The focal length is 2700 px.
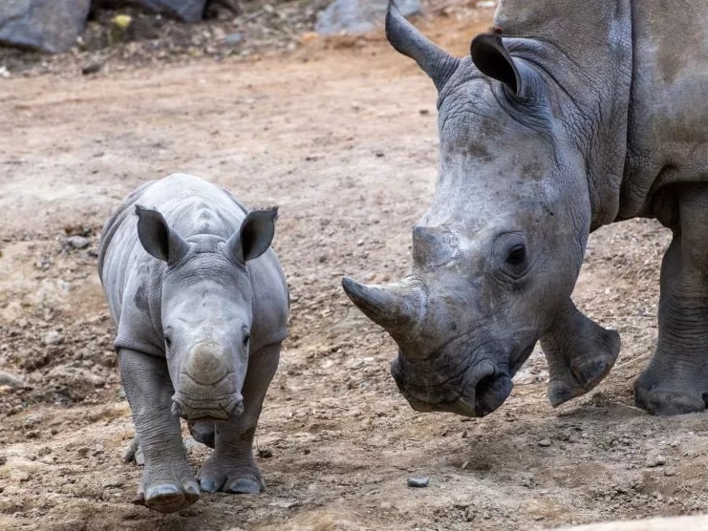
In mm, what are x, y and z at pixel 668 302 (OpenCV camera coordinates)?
(1550, 181, 13292)

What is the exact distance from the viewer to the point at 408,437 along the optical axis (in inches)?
531

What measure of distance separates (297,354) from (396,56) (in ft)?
52.9

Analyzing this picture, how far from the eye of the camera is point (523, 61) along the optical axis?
39.7 ft

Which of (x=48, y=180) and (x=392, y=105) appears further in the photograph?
(x=392, y=105)

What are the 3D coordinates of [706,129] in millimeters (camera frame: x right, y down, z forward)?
(1591, -614, 12167)

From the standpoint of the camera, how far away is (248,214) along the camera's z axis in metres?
11.1

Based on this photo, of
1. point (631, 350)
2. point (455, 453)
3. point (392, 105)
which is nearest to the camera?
point (455, 453)

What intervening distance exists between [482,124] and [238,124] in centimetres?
1511

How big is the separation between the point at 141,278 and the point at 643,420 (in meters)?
2.67

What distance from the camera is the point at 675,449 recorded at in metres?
11.9

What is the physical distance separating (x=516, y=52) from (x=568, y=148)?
721mm

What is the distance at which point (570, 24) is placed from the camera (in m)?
12.4

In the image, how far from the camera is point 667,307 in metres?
13.3

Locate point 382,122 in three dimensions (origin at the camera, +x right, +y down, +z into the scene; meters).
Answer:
(0.27, -1.37, 25.84)

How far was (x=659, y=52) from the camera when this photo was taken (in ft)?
40.4

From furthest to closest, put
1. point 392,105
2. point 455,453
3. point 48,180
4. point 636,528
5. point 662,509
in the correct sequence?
1. point 392,105
2. point 48,180
3. point 455,453
4. point 662,509
5. point 636,528

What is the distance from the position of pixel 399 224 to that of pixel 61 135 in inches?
273

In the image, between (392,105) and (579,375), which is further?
(392,105)

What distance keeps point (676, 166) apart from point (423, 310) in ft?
6.67

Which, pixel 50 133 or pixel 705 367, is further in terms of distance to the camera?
pixel 50 133

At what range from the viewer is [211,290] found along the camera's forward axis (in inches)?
420

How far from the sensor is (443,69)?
1256cm
